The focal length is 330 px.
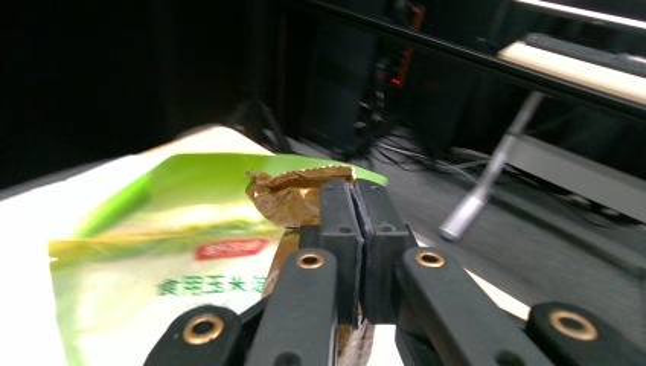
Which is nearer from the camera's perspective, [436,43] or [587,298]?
[436,43]

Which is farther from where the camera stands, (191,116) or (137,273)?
(191,116)

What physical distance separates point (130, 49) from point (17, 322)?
1016mm

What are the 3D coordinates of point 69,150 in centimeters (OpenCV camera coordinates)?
(-80.8, -10.5, 104.9)

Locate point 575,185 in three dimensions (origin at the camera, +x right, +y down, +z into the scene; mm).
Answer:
(1058, 10, 1375)

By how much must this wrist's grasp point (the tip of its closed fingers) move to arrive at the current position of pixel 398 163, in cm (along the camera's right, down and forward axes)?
(40.3, -11.0, 168.3)

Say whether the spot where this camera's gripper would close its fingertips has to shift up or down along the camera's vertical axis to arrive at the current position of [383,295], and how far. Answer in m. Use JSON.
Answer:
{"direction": "down", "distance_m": 0.021}

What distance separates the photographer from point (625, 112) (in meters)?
0.730

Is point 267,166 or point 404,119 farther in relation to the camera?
point 404,119

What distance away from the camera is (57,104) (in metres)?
0.957

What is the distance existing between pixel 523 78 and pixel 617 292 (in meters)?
1.092

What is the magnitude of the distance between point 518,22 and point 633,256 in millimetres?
1193

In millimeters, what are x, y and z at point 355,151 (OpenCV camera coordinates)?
(169, -158, 1678)

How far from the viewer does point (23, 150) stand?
948mm

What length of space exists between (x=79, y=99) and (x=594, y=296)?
6.379 feet

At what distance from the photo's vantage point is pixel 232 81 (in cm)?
140.8

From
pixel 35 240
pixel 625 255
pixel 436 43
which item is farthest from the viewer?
pixel 625 255

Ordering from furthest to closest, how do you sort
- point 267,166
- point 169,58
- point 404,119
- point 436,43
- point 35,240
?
point 404,119 > point 169,58 > point 436,43 > point 35,240 > point 267,166

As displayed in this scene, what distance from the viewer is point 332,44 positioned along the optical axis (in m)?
1.428

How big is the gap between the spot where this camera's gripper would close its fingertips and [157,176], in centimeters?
6.7

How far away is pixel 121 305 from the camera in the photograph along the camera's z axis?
161mm

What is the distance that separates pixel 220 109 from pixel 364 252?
57.73 inches

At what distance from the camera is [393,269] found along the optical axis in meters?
0.079

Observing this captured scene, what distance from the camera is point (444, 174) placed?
1.789 meters

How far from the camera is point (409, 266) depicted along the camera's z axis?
0.224 feet

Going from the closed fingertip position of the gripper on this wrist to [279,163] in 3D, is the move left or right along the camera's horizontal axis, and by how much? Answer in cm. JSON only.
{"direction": "left", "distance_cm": 2.8}

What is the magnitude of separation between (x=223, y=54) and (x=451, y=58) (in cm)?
86.6
